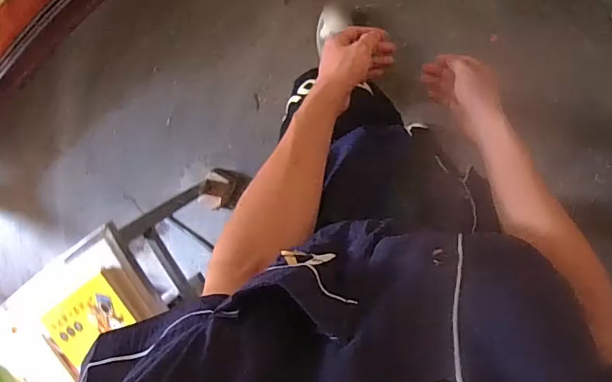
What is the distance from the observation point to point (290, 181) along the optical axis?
436 millimetres

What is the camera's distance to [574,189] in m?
1.26

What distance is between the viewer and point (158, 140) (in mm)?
1430

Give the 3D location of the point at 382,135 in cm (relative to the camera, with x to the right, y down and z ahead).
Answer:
(9.3, -6.9, 57.6)

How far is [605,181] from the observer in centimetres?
122.6

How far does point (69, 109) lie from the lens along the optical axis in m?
1.39

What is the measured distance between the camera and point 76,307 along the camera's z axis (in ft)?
2.84

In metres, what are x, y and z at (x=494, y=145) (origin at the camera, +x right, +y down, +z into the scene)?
(0.193, -0.049, 0.464)

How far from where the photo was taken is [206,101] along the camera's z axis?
1400 mm

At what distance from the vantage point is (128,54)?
4.374 ft

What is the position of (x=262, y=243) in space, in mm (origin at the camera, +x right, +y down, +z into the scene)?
(-36, 43, 392)

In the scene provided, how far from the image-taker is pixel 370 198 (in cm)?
47.7
